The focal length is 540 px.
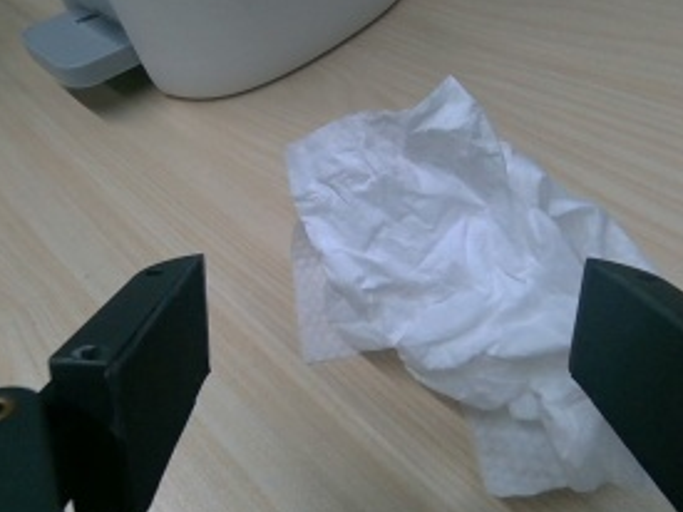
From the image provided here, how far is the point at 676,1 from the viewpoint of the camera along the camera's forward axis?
266 millimetres

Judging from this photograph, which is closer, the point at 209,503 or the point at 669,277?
the point at 209,503

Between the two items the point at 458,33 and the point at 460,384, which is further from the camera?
the point at 458,33

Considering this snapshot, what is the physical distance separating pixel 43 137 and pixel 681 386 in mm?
278

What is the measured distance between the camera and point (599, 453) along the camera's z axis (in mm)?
117

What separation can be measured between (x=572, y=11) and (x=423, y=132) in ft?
0.628

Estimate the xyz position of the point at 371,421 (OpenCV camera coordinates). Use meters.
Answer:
(0.008, 0.046, 0.152)

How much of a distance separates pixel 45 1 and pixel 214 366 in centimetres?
32.6

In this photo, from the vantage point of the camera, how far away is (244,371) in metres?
0.167

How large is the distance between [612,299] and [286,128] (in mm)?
180

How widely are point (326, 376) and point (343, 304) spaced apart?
0.089 ft

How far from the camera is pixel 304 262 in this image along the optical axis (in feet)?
0.615

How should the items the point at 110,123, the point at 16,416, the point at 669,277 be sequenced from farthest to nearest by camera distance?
the point at 110,123 > the point at 669,277 > the point at 16,416

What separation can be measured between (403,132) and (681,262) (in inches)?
4.11

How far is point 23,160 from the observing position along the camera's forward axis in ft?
0.820

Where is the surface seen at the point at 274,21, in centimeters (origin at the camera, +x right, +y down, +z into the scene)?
(-3.0, -10.5, 23.8)

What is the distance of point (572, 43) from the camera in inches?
9.99

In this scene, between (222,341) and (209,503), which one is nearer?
(209,503)

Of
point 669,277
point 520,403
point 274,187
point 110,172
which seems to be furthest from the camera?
point 110,172

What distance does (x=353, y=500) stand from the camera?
0.459 feet

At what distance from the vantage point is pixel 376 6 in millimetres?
277

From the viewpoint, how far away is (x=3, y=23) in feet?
1.138

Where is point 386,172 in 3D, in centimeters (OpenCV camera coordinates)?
(1.2, -2.2, 14.1)
